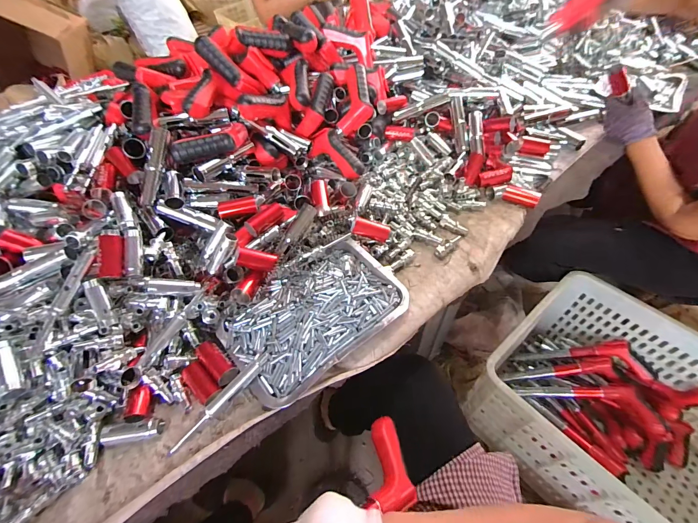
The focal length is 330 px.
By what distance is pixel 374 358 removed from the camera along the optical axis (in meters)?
0.468

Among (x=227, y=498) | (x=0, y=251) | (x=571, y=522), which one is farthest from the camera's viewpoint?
(x=227, y=498)

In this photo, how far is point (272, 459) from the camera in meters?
0.862

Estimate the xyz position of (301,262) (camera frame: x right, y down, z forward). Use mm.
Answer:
(-76, 2, 516)

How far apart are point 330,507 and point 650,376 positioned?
93.6 centimetres

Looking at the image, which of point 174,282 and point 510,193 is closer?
point 174,282

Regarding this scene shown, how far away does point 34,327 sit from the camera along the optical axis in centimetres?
43.1

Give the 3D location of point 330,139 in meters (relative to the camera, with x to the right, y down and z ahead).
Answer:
(-0.038, -0.241, 0.640)

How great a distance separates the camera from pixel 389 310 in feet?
1.564

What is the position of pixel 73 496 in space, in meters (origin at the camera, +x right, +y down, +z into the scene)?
(-0.319, 0.272, 0.376)

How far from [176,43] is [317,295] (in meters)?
0.764

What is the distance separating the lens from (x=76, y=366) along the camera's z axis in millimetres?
408

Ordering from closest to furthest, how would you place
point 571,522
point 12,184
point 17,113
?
point 571,522 < point 12,184 < point 17,113

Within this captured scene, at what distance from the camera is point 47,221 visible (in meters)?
0.513

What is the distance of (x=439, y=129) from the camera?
719 millimetres

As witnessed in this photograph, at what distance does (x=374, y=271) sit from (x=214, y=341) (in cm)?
26.1

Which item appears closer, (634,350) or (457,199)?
(457,199)

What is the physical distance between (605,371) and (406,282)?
0.712 metres

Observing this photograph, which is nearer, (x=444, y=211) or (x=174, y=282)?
(x=174, y=282)

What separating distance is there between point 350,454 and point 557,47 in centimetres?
131.2

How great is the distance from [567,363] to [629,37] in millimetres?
1044

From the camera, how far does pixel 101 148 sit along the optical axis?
541 millimetres

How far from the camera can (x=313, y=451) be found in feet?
3.037
